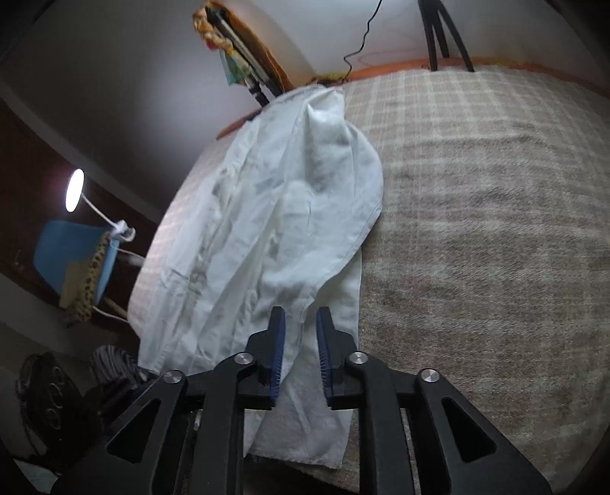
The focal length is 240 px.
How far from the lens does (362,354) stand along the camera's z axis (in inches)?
3.22

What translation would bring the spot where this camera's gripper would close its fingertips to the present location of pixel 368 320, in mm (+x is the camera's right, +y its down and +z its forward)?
(49, 14, 34)

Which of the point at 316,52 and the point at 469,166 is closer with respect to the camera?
the point at 469,166

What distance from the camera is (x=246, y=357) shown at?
0.253 feet

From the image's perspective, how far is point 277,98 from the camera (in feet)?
1.467

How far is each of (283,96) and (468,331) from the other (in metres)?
0.530

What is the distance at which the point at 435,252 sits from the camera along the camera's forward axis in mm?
157

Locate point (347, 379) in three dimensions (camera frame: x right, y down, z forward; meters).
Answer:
(0.017, 0.046, 0.074)

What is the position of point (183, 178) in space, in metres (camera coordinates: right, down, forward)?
(-0.595, -0.376, 1.044)

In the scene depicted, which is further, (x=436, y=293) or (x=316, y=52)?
(x=316, y=52)

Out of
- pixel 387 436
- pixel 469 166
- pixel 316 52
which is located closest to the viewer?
pixel 387 436

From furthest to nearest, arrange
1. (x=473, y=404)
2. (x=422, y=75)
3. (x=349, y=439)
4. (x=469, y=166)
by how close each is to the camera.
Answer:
(x=422, y=75)
(x=469, y=166)
(x=349, y=439)
(x=473, y=404)

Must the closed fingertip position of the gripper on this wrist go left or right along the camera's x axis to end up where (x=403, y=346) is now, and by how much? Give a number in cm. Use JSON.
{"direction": "right", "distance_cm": 7.0}

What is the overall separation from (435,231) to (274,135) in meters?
0.320

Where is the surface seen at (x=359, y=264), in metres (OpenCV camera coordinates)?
(0.048, 0.010, 0.188)

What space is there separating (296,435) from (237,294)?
0.513 feet

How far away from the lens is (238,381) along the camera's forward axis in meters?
0.068

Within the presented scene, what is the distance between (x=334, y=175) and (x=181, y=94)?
669mm

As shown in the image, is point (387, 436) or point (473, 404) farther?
point (473, 404)

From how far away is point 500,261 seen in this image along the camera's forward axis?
124 millimetres

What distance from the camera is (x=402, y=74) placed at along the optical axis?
290 mm

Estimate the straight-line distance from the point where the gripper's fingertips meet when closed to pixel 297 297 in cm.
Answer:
5.6

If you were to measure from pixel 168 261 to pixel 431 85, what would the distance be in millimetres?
491

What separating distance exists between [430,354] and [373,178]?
158 millimetres

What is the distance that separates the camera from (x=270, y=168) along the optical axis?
0.327 m

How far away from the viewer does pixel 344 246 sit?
198 mm

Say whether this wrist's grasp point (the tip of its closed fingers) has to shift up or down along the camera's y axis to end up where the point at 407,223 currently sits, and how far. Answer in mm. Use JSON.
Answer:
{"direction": "up", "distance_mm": 60}
